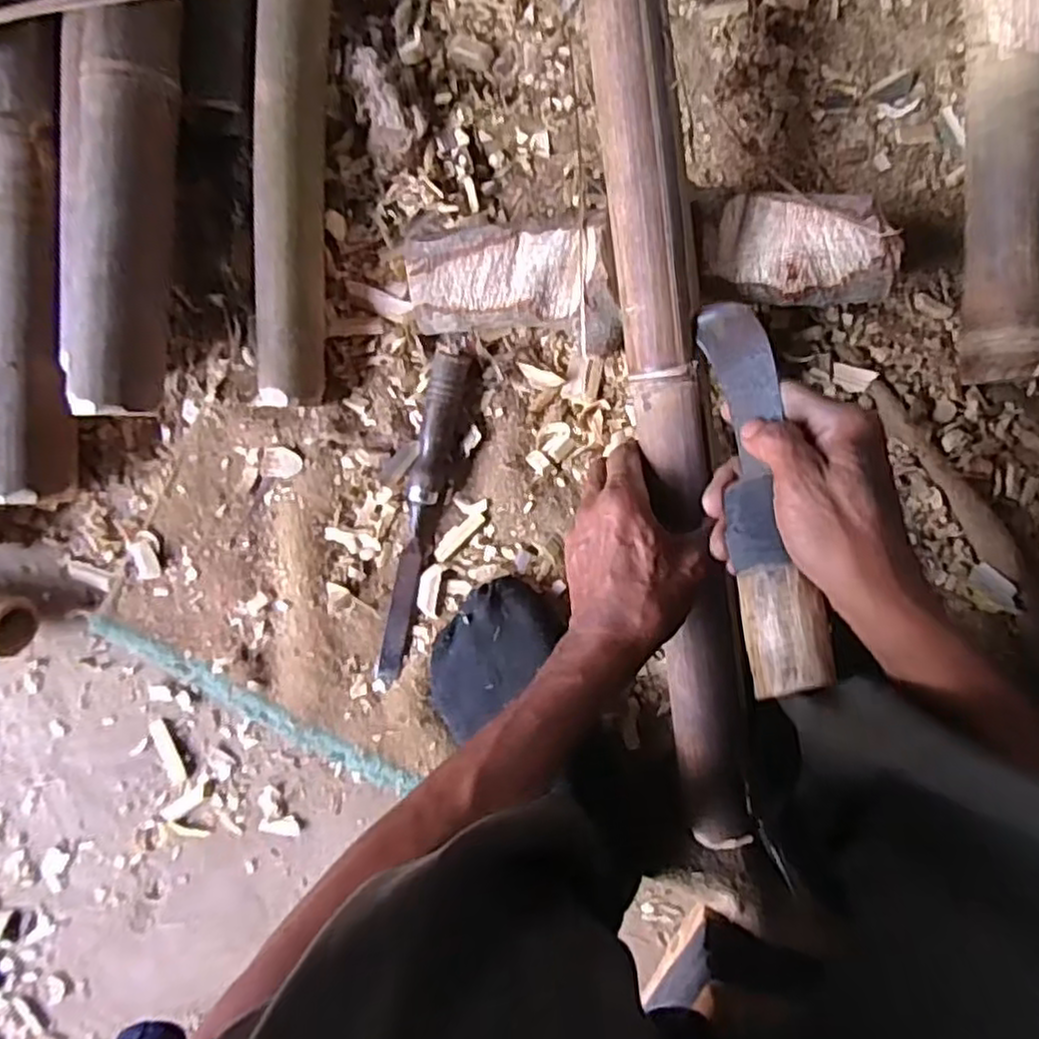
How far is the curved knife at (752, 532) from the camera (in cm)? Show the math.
Edges: (719, 304), (798, 693)
Real size across the view ≈ 22.0 cm
Size in pixels = √((798 - 719)² + (693 - 304)²) = 397 px
Focal length ≈ 730 px
Distance = focal length × real size / size in pixels = 730 × 22.0 / 397 = 40.5 cm
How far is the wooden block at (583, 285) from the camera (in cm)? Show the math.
Edges: (411, 308), (901, 246)
Real size across the view ≈ 34.8 cm
Size in pixels = √((901 - 411)² + (308 - 246)²) = 494 px
Distance = focal length × real size / size in pixels = 730 × 34.8 / 494 = 51.4 cm
